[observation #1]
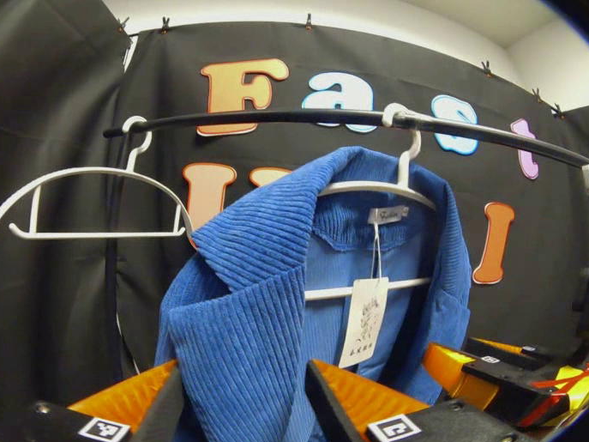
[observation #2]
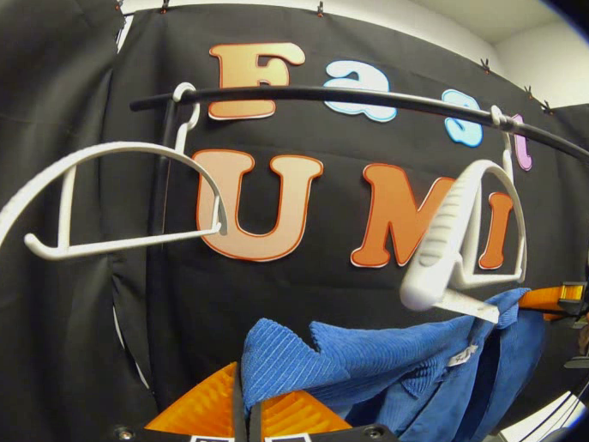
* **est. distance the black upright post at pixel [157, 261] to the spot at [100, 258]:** 20.2 inches
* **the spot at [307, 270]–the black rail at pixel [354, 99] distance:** 22.6 inches
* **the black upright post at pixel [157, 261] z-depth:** 10.2 inches
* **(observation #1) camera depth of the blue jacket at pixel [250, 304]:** 4.6 inches
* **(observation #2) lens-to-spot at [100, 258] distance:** 23.6 inches
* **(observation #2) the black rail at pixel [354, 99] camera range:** 9.1 inches
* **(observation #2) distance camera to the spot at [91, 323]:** 20.5 inches
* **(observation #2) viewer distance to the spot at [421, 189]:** 28.5 inches
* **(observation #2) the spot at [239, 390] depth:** 3.8 inches
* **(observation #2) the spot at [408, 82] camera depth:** 28.3 inches
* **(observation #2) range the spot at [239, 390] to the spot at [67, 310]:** 24.4 inches
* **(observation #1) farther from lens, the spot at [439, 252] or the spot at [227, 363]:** The spot at [439, 252]
